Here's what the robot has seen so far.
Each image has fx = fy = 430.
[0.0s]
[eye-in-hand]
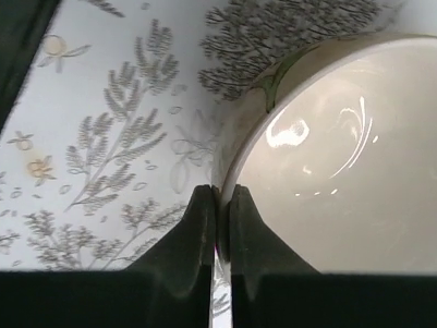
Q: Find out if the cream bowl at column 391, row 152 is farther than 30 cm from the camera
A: nope
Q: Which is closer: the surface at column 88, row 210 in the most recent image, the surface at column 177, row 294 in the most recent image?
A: surface at column 177, row 294 in the most recent image
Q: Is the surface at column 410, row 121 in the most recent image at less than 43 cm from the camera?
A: yep
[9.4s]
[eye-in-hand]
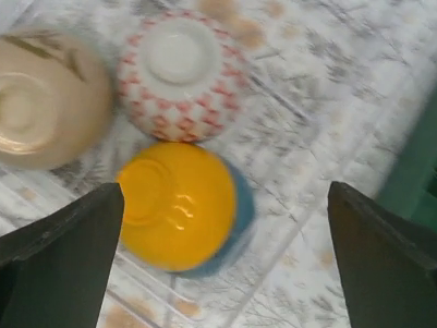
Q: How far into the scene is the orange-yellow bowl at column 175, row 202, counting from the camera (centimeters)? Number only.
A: 32.9
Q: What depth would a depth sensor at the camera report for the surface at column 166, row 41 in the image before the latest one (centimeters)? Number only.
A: 17.6
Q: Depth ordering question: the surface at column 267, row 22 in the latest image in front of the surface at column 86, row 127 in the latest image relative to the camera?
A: nope
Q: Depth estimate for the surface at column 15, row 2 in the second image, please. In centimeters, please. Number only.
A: 39.5
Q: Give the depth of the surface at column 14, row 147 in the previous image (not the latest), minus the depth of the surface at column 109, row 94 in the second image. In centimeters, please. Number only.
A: -15.2
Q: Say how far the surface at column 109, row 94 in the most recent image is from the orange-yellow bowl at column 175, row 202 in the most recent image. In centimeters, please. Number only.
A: 10.5
